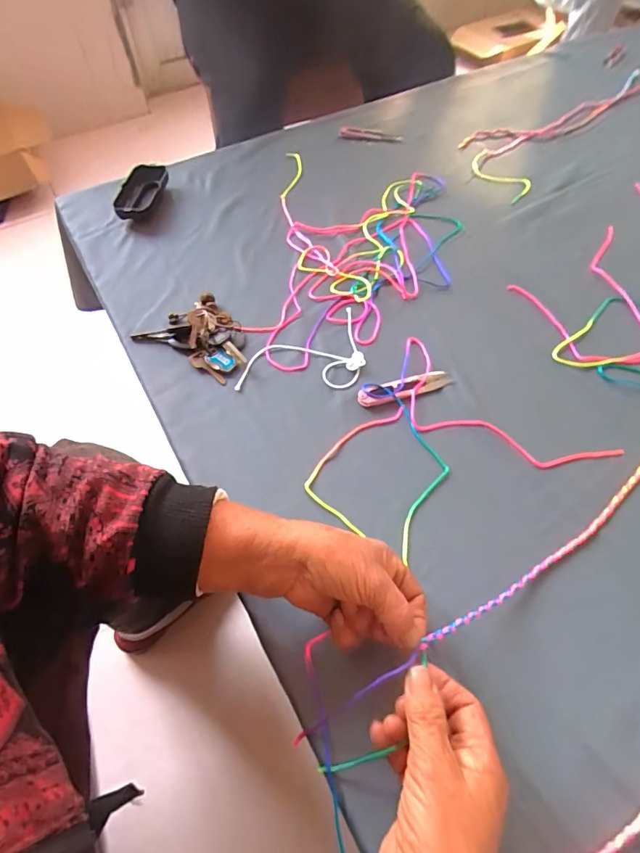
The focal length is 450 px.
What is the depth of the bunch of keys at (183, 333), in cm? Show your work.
Endpoints: (131, 335), (226, 382)
Actual span: about 12.0 cm
Span in pixels = sqrt((226 - 131)^2 + (382 - 335)^2) = 106 px
Depth = focal length * actual span / span in pixels = 450 * 12.0 / 106 = 50.9 cm
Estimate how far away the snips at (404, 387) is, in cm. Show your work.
Endpoints: (357, 399), (451, 379)
Actual span: about 10.0 cm
Span in pixels = sqrt((451 - 357)^2 + (399 - 379)^2) = 96 px
Depth = focal length * actual span / span in pixels = 450 * 10.0 / 96 = 46.9 cm
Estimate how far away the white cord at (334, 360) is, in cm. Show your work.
Endpoints: (234, 390), (353, 333)
Actual span: about 14.5 cm
Span in pixels = sqrt((353 - 234)^2 + (390 - 333)^2) = 132 px
Depth = focal length * actual span / span in pixels = 450 * 14.5 / 132 = 49.4 cm
